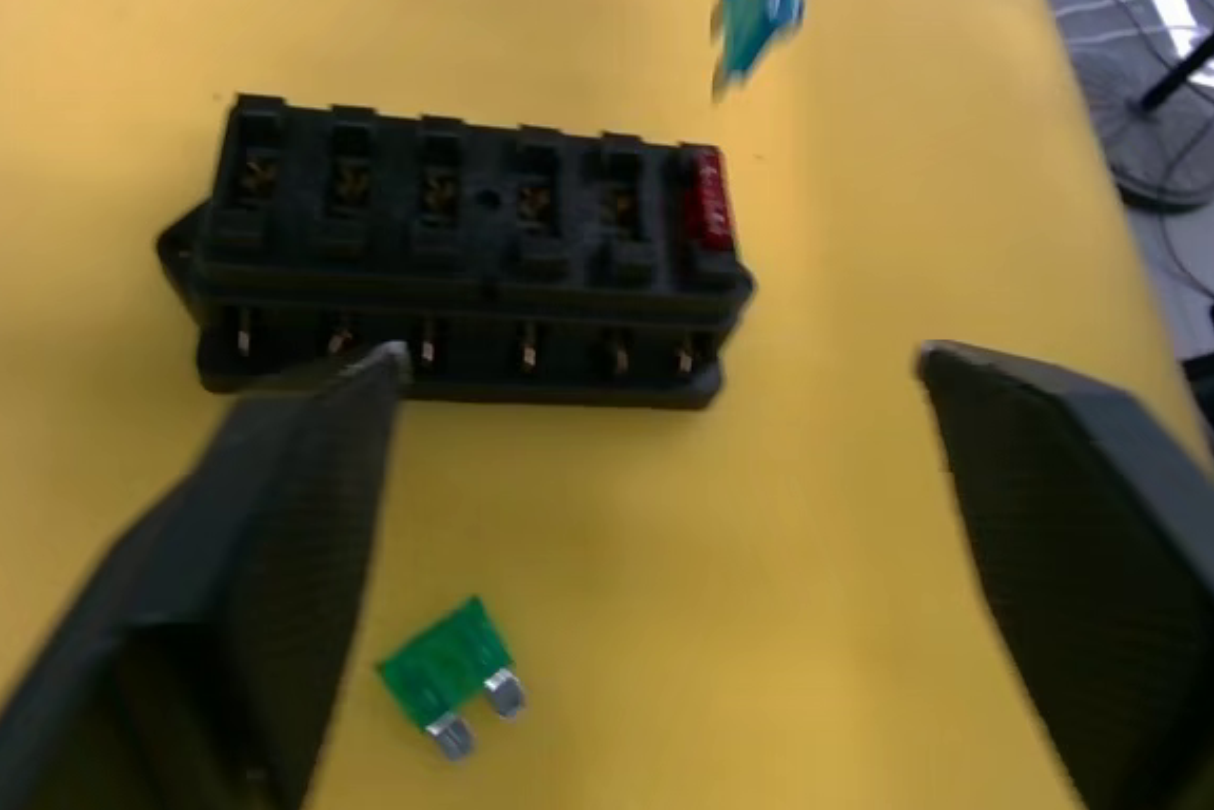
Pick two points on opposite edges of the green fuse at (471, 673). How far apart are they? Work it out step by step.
Physical span: about 1.7 cm
Endpoints: (410, 718), (507, 647)
Span in pixels = sqrt((507 - 410)^2 + (718 - 647)^2) = 120 px
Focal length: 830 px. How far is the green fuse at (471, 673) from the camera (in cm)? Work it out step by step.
Distance from the camera = focal length * physical span / span in pixels = 830 * 1.7 / 120 = 11.8 cm
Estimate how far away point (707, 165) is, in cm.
15.5
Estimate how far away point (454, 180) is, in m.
0.146
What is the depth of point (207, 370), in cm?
13.8
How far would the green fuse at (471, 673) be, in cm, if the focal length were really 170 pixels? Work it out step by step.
Distance from the camera = focal length * physical span / span in pixels = 170 * 1.7 / 120 = 2.4 cm
